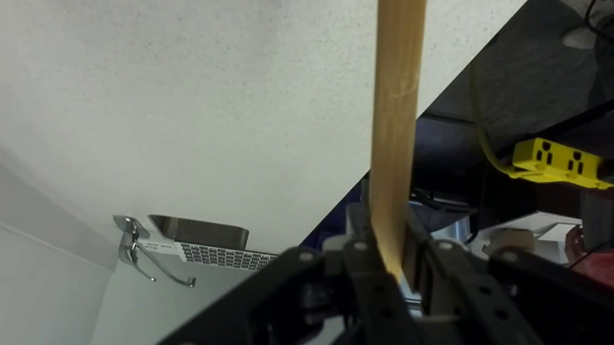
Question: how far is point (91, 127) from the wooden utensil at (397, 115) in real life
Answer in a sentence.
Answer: Measured in 3D, the distance from the wooden utensil at (397, 115) to point (91, 127) is 496 mm.

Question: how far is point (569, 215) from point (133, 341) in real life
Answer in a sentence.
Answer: Measured in 3D, the distance from point (133, 341) to point (569, 215) is 1718 mm.

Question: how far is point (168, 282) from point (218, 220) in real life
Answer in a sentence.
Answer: Measured in 3D, the distance from point (218, 220) to point (168, 282) is 661 mm.

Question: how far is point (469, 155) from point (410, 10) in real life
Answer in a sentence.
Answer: Measured in 3D, the distance from point (410, 10) to point (469, 155) is 2005 mm.

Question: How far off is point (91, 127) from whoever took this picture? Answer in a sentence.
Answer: The depth of point (91, 127) is 510 mm.

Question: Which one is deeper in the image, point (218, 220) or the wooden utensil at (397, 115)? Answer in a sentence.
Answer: Of the wooden utensil at (397, 115) and point (218, 220), the more remote from the camera is point (218, 220).

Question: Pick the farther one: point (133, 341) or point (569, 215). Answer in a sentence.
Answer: Of the pair point (133, 341) and point (569, 215), the one farther out is point (569, 215).

